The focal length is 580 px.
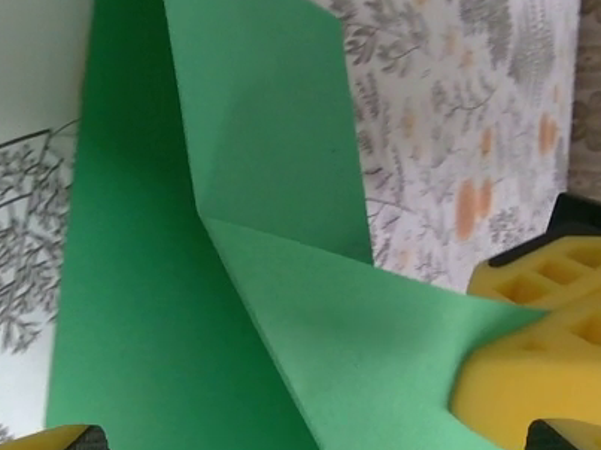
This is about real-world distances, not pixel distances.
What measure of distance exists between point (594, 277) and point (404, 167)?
0.16 meters

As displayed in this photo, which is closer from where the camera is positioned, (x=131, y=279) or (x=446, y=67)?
(x=131, y=279)

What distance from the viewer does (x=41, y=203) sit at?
126 mm

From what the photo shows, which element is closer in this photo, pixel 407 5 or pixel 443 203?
pixel 407 5

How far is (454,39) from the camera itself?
1.060 feet

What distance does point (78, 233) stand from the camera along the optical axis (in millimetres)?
133

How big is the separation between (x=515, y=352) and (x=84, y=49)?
11.3 cm

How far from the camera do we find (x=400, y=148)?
0.28m

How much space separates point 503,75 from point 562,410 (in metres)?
0.34

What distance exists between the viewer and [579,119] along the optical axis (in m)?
0.66

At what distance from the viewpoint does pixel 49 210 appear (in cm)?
12.8

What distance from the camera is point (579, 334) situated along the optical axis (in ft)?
0.39

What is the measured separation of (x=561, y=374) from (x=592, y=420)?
0.036 feet

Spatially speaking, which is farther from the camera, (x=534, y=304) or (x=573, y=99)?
(x=573, y=99)

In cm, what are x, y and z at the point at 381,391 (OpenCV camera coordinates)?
(1.6, 3.2, 11.2)

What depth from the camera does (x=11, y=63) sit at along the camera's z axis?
0.387 ft

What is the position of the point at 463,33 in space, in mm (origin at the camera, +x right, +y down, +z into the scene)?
(93, -110, 334)
